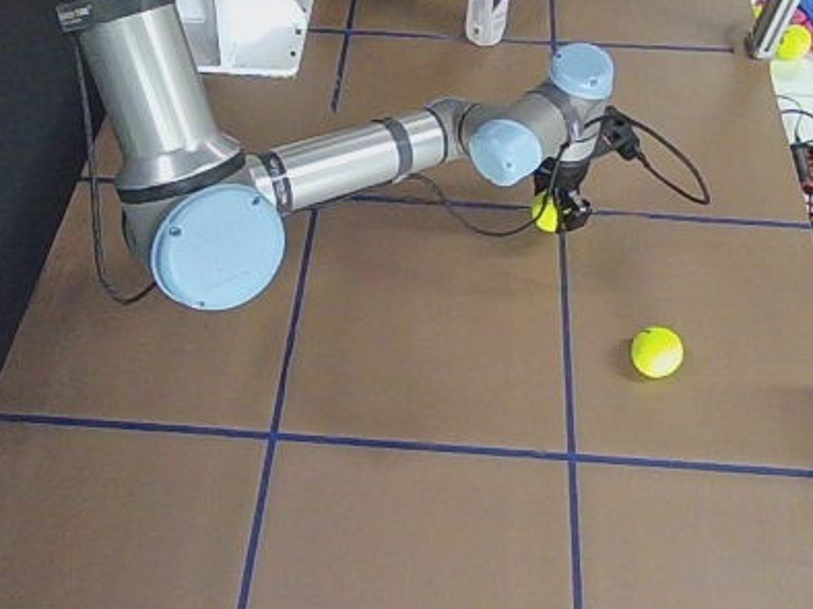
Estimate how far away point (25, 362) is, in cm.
108.3
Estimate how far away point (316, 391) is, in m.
1.061
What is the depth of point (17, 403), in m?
1.047
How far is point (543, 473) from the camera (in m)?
0.992
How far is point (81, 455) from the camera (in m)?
1.007
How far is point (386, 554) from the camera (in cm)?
93.5
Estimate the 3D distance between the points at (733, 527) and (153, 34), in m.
0.878
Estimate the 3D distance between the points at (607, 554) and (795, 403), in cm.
34.8
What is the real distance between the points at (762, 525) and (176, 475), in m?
0.748
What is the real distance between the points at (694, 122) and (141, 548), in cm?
108.9
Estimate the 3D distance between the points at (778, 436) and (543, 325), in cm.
34.3
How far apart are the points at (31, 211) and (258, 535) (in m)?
0.712
